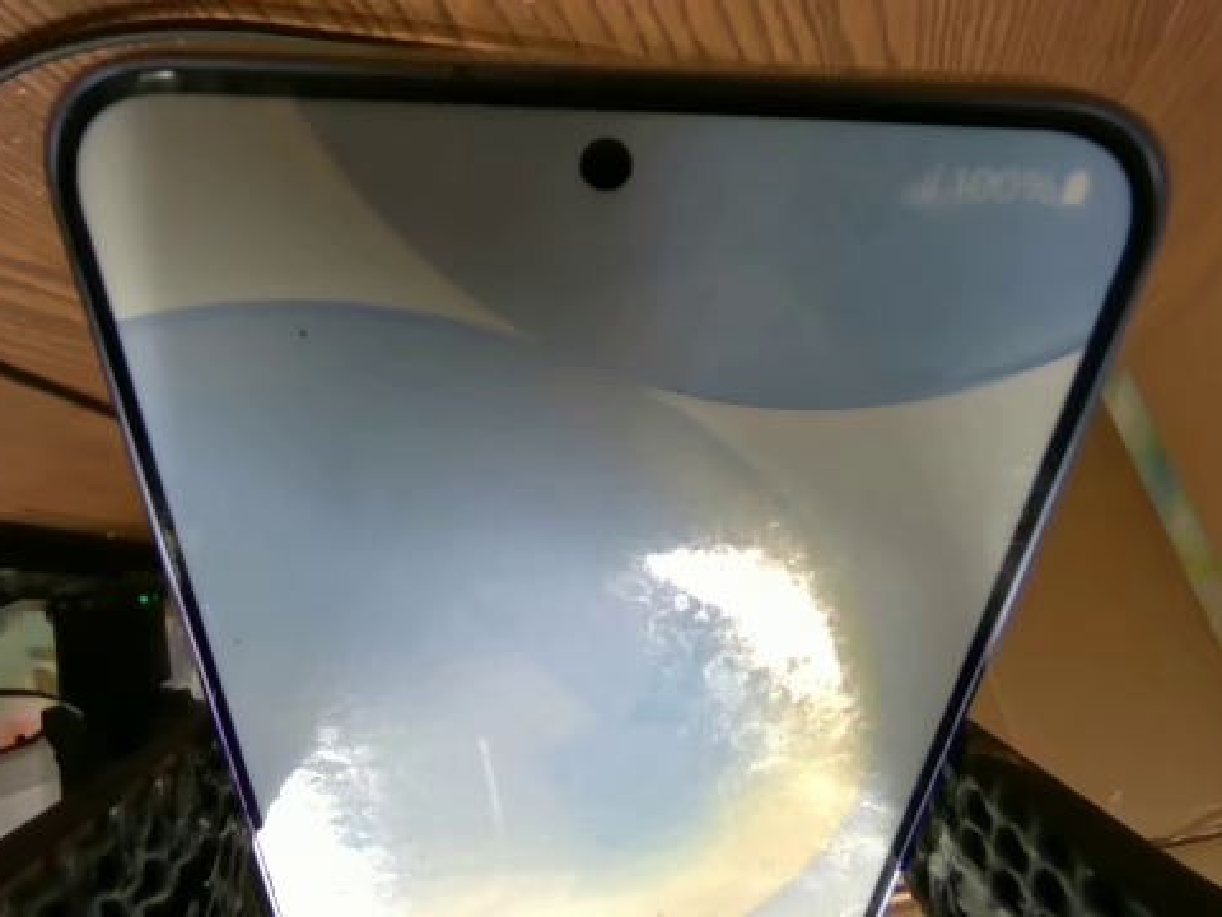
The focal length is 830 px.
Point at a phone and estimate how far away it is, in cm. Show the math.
Pixel: (604, 355)
Opposite edges: (142, 485), (1051, 494)
Size in the image = √((1051 - 142)² + (494 - 485)²) = 909 px
Real size ≈ 7.6 cm
Distance = focal length · real size / size in the image = 830 · 7.6 / 909 = 6.9 cm
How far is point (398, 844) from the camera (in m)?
0.093
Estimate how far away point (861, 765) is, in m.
0.085
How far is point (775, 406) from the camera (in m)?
0.065
